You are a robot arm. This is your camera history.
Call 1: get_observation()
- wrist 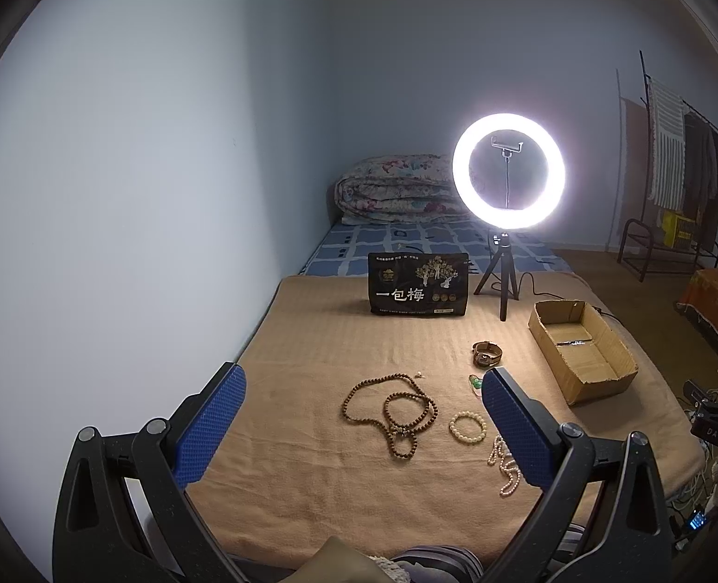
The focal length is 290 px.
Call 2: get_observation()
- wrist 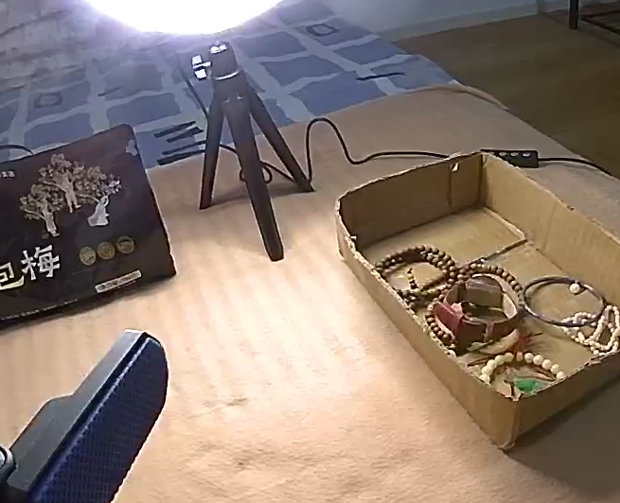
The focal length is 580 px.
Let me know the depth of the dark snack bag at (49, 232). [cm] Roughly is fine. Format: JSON {"estimate_cm": 50}
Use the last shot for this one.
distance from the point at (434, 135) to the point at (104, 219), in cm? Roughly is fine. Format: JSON {"estimate_cm": 42}
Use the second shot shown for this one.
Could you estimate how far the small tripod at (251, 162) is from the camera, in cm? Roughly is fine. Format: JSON {"estimate_cm": 55}
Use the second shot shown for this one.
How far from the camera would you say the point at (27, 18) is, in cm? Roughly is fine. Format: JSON {"estimate_cm": 106}
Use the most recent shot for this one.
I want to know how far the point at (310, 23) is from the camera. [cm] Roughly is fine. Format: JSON {"estimate_cm": 123}
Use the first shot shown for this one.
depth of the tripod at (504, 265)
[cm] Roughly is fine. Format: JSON {"estimate_cm": 62}
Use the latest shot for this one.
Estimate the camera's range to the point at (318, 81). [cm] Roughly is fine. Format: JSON {"estimate_cm": 93}
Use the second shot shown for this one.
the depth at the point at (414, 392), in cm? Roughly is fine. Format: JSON {"estimate_cm": 42}
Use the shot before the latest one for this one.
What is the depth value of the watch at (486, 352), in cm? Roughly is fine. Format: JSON {"estimate_cm": 54}
